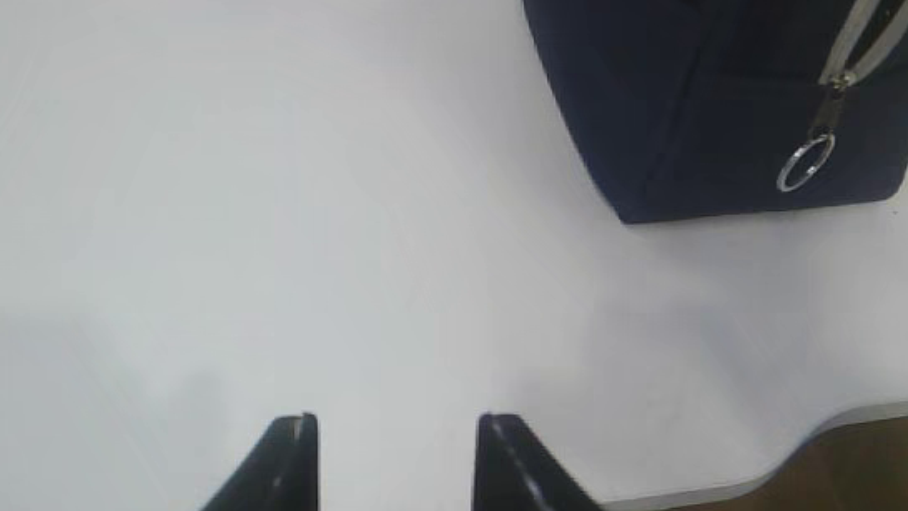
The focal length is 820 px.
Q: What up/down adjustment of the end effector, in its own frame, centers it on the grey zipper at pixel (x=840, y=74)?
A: 0.9 inches up
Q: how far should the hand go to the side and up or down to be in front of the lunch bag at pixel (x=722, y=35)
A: 5.1 inches right, then 1.5 inches up
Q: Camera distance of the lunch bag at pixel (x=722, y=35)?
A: around 12.7 inches
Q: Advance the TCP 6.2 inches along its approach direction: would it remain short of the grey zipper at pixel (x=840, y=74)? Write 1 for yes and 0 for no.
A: 1
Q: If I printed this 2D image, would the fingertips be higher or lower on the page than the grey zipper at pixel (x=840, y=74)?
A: lower
